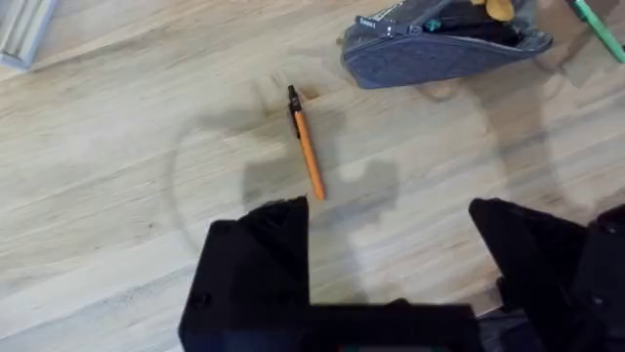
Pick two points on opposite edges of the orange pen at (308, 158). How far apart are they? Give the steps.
Actual size ≈ 14.2 cm
Edges: (289, 86), (320, 199)
Apparent size = √((320 − 289)² + (199 − 86)²) = 117 px
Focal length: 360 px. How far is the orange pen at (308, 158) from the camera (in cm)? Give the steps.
Depth = focal length × actual size / apparent size = 360 × 14.2 / 117 = 43.7 cm
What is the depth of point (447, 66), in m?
0.395
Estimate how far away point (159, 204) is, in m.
0.431
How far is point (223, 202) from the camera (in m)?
0.440
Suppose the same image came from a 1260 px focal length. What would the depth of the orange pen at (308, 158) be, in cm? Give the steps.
Depth = focal length × actual size / apparent size = 1260 × 14.2 / 117 = 152.9 cm
